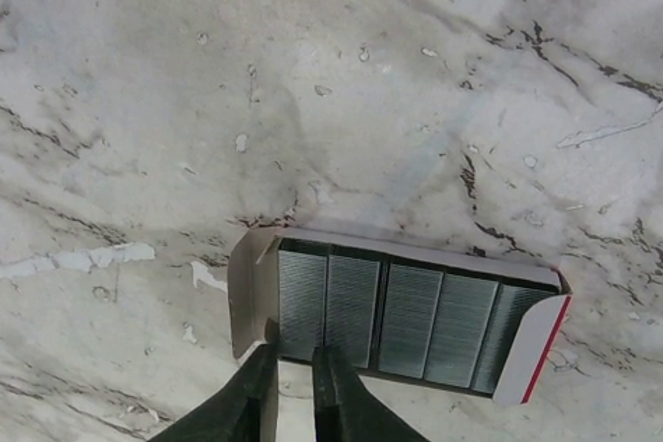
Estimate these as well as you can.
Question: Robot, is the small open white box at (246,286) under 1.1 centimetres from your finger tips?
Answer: No

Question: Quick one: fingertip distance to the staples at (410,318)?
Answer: Around 33 millimetres

